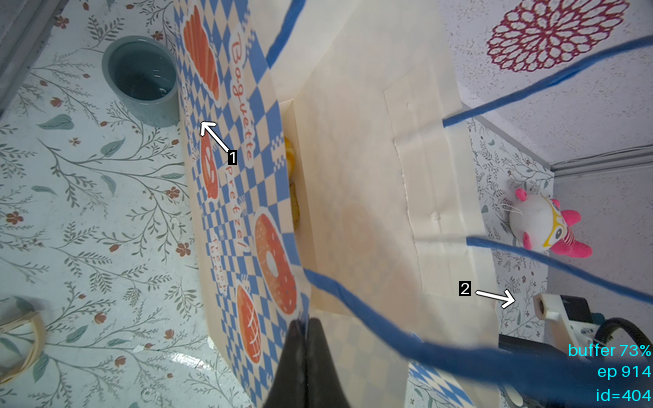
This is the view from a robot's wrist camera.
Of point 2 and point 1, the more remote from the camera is point 2.
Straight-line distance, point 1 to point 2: 0.763 meters.
